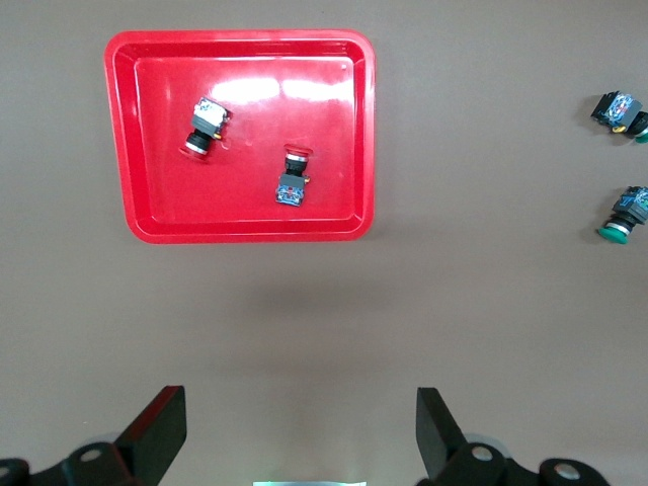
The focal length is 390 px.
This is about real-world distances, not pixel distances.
Measured point to point, the spot at (6,340) and the spot at (485,47) are 81 cm apart.
The distance between the lens and the spot at (6,340) is 59 cm.
The direct distance between the spot at (262,170) and the spot at (4,168) works out to 35 cm.
Of the spot at (605,295) and the spot at (620,34), the one in front from the camera's view is the spot at (620,34).
The estimated depth of the spot at (4,168) from the camera is 53 cm.
Relative to the camera, the spot at (210,193) sits at a depth of 55 cm.
The camera sees the spot at (485,47) at a depth of 51 cm.
